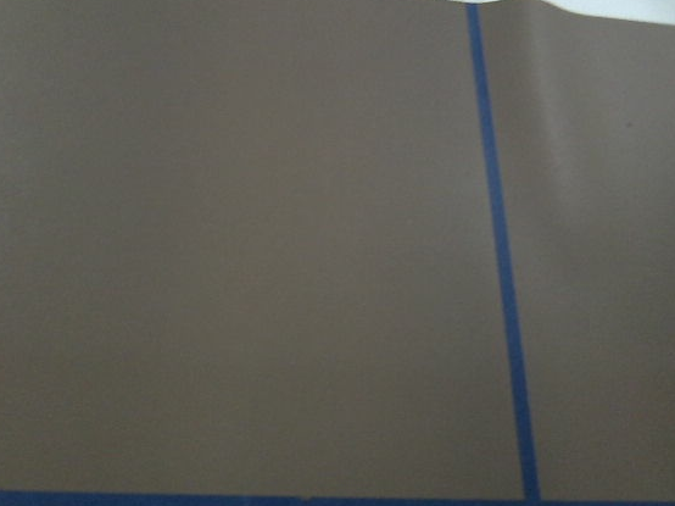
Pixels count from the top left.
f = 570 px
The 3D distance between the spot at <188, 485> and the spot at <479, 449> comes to 6.7 inches.
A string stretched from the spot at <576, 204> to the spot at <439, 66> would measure 6.0 inches.
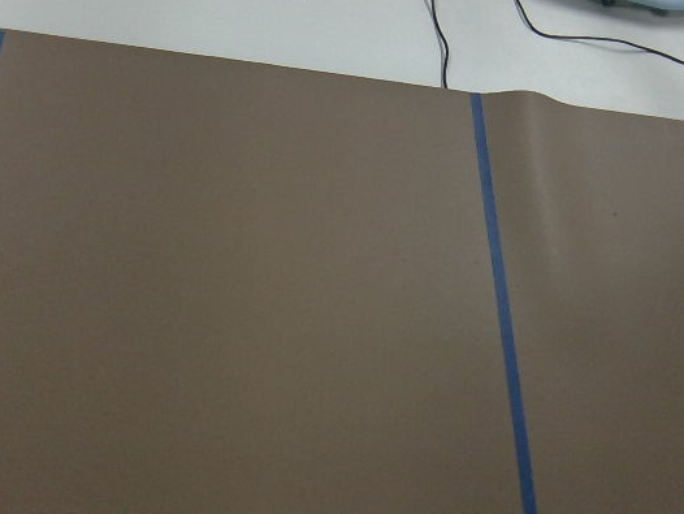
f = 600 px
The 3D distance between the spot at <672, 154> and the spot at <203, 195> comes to 17.3 inches.
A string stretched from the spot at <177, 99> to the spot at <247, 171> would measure 3.3 inches.
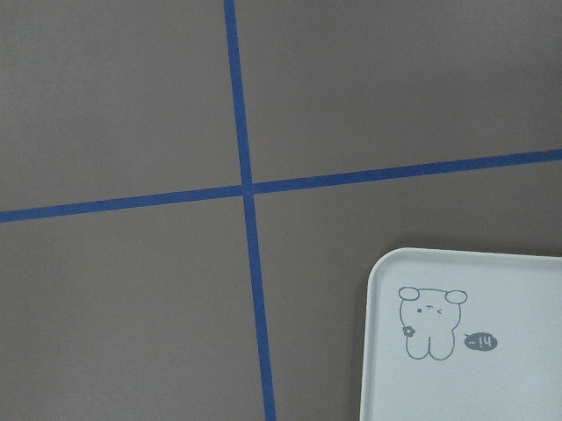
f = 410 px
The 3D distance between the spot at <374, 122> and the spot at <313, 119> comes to 2.2 inches.
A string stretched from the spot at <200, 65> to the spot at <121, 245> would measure 7.2 inches.
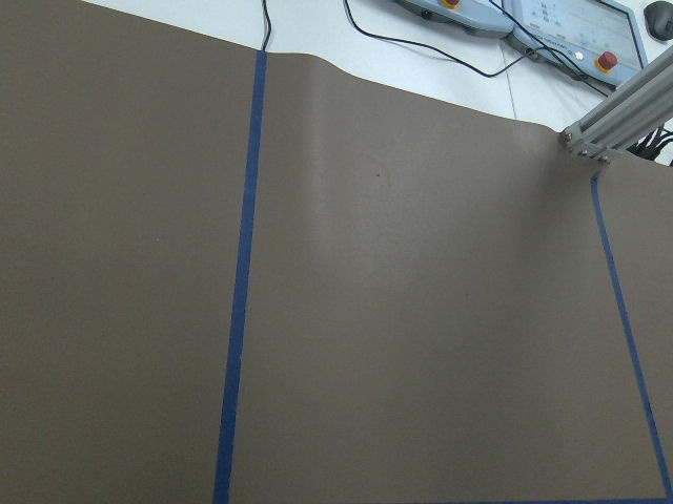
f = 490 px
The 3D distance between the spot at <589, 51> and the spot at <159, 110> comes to 29.9 inches.
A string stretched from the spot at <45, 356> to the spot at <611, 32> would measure 40.2 inches.
